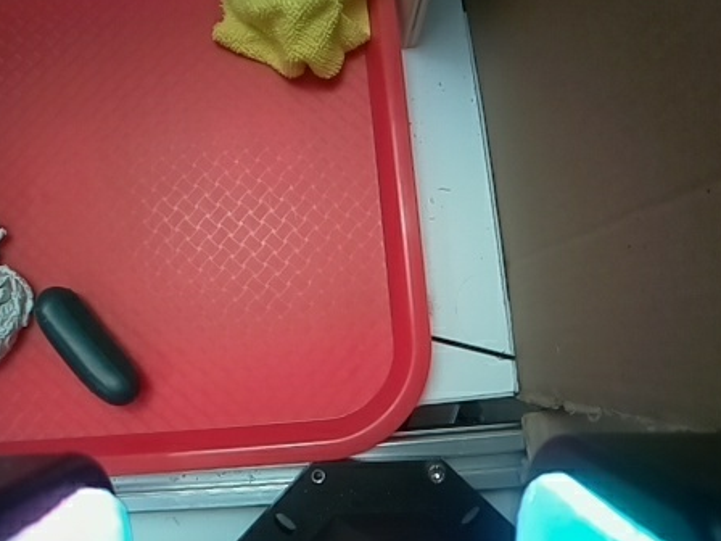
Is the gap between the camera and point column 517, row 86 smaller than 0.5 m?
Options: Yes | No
Yes
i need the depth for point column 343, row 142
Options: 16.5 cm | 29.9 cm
29.9 cm
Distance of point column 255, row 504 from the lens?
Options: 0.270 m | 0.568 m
0.270 m
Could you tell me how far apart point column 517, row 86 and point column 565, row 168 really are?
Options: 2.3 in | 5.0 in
2.3 in
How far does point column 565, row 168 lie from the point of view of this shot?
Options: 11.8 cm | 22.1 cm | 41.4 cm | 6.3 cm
22.1 cm
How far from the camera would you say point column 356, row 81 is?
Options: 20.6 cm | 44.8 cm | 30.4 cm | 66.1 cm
30.4 cm
